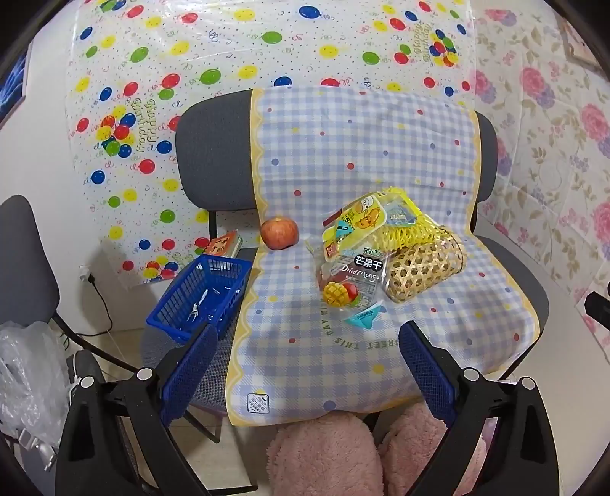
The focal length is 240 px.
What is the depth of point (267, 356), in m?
0.305
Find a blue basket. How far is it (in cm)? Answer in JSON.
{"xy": [221, 276], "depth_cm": 41.0}
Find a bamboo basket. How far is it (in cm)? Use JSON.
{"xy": [418, 267], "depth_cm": 32.2}
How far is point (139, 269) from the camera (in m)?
0.674
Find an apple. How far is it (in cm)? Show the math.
Pixel: (280, 231)
Opposite edges: (262, 238), (297, 227)
Apparent size = √((297 − 262)² + (238 − 227)²) = 37 px
Actual size ≈ 8.2 cm
Distance from the camera = focal length × actual size / apparent size = 240 × 8.2 / 37 = 53.2 cm
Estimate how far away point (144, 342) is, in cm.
30.9
